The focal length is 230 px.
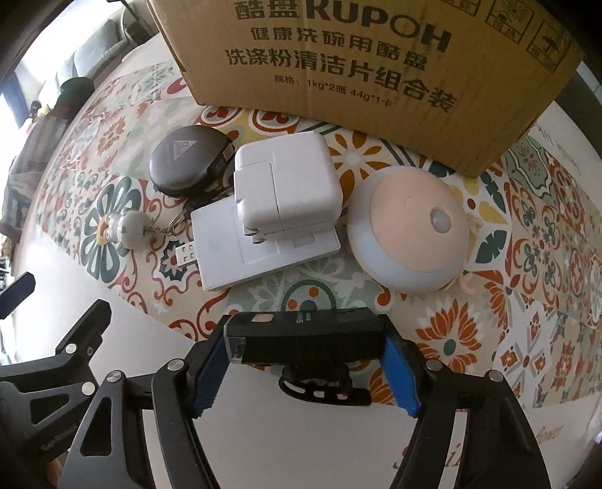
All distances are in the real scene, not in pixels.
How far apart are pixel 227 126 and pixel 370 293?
0.526 ft

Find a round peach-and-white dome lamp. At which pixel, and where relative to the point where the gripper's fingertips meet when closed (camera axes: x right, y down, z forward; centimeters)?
(410,233), offset (4.7, -4.8, -3.2)

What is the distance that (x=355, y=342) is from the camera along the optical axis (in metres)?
0.095

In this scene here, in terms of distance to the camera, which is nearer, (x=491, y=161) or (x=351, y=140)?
(x=491, y=161)

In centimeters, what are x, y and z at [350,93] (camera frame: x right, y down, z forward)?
(2.6, -9.4, 10.6)

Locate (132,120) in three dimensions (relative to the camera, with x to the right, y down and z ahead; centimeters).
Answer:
(-19.5, -15.7, 17.2)

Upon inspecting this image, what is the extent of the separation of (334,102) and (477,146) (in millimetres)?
92

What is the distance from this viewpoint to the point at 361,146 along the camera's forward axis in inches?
5.63

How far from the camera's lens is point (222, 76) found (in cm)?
11.3

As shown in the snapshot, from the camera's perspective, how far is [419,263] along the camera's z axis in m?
0.097

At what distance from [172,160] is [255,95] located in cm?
7.2

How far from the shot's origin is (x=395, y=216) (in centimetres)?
10.0

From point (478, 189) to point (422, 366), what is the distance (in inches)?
5.56

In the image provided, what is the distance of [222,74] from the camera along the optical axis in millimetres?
111

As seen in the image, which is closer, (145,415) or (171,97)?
(145,415)

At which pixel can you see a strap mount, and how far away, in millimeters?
(305,339), 94 millimeters

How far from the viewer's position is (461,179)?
0.135 metres

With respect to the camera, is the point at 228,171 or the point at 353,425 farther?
the point at 228,171

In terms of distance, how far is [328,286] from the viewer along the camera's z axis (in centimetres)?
12.7
